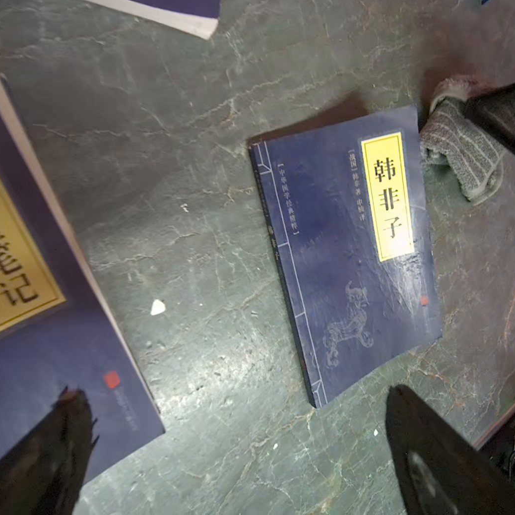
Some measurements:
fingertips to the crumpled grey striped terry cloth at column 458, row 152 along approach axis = 22.8 cm.
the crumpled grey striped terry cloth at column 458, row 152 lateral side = Right.
